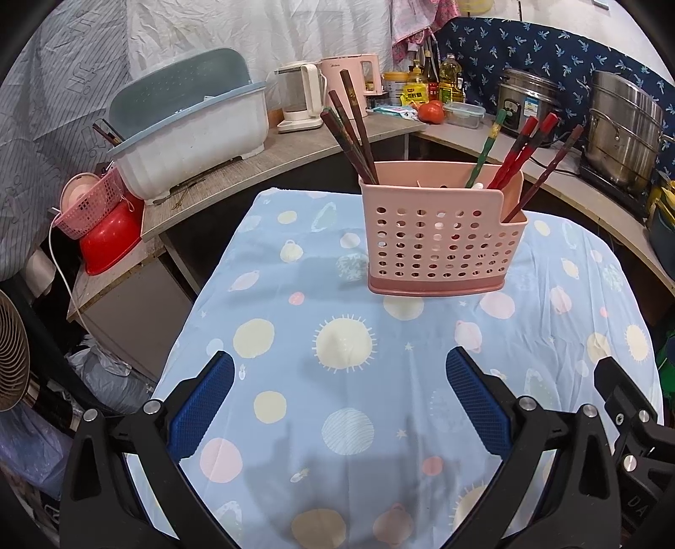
What's the distance between the spot at (252, 148) and the spot at (285, 177)?
(A) 5 inches
(B) 15 inches
(C) 9 inches
(D) 27 inches
Answer:
(A) 5 inches
What's the distance between the spot at (300, 372) and the spot at (198, 121)?
(A) 21 inches
(B) 14 inches
Answer:
(A) 21 inches
What's the distance between the spot at (416, 196) and the spot at (394, 305)? No need to be exact.
Answer:
5 inches
